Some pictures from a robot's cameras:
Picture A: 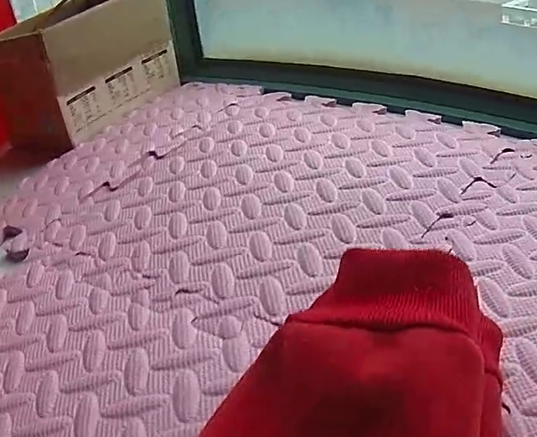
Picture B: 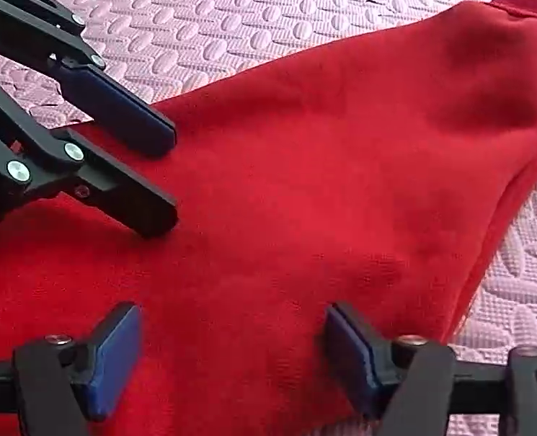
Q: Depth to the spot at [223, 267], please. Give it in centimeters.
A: 18 cm or so.
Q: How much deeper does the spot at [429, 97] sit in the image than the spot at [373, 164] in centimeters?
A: About 5 cm.
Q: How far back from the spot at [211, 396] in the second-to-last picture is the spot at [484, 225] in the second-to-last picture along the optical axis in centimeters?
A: Just about 9 cm.
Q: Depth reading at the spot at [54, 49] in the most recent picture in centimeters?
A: I'd say 20 cm.
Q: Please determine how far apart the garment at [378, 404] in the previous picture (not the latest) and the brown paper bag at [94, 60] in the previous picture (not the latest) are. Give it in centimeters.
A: Straight line: 55 cm.
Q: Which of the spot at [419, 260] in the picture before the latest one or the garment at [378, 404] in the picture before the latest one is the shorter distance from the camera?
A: Looks like the garment at [378, 404] in the picture before the latest one.
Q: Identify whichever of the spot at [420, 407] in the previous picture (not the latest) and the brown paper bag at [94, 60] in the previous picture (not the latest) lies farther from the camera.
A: The brown paper bag at [94, 60] in the previous picture (not the latest) is farther.
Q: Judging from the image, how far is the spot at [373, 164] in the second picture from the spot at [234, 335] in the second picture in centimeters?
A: It's about 12 cm.
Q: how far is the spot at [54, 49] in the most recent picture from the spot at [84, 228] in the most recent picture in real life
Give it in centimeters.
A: 8 cm or so.
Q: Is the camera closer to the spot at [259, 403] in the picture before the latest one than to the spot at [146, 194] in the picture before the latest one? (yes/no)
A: Yes.
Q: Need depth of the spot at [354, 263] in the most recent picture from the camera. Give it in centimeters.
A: The depth is 18 cm.
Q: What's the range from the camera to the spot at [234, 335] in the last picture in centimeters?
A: It's roughly 16 cm from the lens.
